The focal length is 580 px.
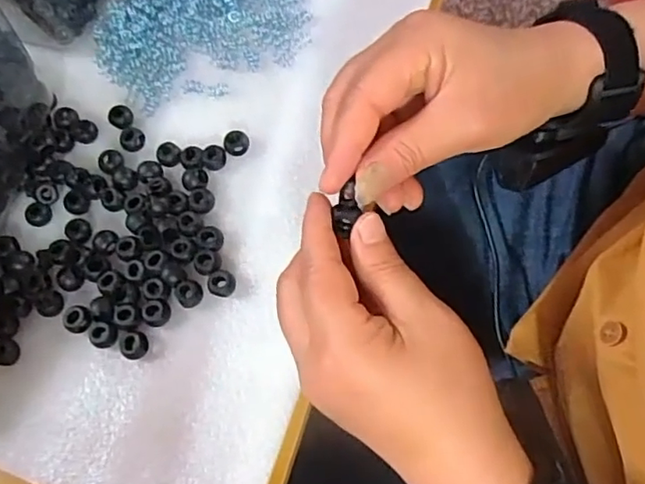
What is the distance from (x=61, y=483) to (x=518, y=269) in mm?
345

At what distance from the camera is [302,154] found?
16.03 inches

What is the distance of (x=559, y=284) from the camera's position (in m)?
0.379

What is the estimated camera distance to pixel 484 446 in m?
0.242

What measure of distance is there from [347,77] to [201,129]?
6.70 inches

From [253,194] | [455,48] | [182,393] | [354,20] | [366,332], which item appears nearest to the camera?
[366,332]

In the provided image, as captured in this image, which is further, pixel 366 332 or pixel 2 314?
pixel 2 314

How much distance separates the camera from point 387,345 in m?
0.241

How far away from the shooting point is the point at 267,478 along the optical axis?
0.334 meters

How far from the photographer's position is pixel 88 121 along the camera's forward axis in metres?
0.428

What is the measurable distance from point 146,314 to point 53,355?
0.071 m

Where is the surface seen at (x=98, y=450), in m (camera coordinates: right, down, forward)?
(-0.136, 0.127, 0.350)

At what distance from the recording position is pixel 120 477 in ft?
1.125

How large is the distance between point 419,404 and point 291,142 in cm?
22.9

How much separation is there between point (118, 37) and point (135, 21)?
0.018m

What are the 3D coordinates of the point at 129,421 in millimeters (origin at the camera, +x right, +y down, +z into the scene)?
(-119, 111, 354)

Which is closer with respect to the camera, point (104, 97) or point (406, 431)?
point (406, 431)

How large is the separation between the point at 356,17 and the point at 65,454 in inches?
14.45

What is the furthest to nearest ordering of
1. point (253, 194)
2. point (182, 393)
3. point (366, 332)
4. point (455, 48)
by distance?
point (253, 194)
point (182, 393)
point (455, 48)
point (366, 332)

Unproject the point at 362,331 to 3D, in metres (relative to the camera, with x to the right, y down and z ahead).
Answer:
(0.016, 0.037, 0.241)

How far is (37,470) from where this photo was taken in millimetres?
352

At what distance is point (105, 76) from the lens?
0.444m

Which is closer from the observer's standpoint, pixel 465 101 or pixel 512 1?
pixel 465 101
